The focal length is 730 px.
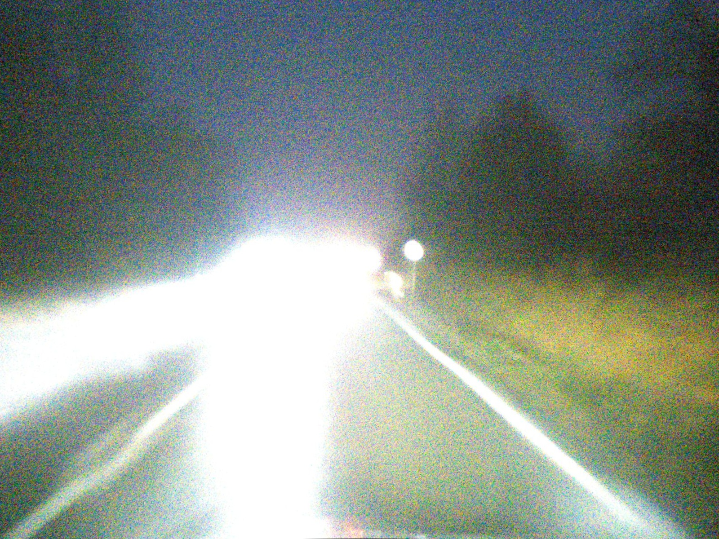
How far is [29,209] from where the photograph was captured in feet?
84.0

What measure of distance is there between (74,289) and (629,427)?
23.4 meters

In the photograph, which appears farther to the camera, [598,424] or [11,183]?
[11,183]

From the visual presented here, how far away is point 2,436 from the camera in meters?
6.59

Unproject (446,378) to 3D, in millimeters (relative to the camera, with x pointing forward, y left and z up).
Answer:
(10323, -1232, -1479)

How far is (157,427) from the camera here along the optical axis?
6.97 m

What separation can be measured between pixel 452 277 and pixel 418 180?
4.88 metres

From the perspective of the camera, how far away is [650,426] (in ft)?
25.1

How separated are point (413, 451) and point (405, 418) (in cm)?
119

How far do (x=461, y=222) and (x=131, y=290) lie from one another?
15.9 meters

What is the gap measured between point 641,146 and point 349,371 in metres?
12.7

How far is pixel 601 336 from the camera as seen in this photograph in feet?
50.4

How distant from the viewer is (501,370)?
37.3ft

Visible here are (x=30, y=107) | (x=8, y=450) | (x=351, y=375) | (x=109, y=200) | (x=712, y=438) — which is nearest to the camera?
(x=8, y=450)

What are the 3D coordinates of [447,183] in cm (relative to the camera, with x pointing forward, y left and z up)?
(3572, -433, 406)

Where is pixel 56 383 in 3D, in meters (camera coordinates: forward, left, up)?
(9.35, 3.90, -1.40)

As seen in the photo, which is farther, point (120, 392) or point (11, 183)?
point (11, 183)

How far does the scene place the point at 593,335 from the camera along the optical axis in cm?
1586

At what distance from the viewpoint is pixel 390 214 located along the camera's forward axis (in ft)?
119

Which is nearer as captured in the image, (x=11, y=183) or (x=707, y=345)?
(x=707, y=345)

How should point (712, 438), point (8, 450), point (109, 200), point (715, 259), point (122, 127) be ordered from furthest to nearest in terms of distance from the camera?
point (122, 127)
point (109, 200)
point (715, 259)
point (712, 438)
point (8, 450)

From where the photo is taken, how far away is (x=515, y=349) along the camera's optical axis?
1491cm

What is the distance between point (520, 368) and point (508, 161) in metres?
29.6
